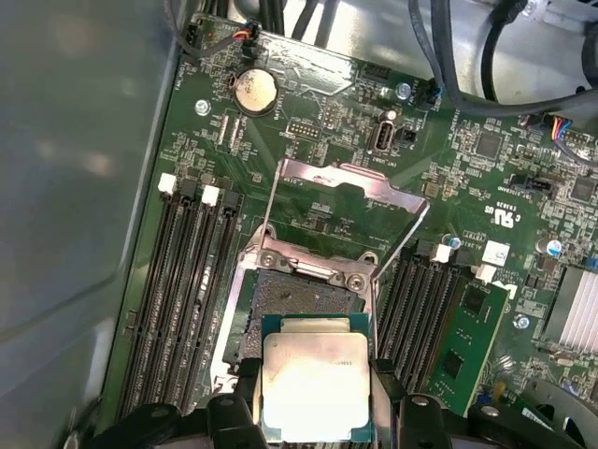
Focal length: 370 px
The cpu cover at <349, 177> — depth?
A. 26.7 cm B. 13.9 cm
B.
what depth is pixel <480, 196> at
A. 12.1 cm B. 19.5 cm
B.
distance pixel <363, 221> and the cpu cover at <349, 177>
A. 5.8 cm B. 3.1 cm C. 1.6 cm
A.
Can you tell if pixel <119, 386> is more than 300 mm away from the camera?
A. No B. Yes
A.
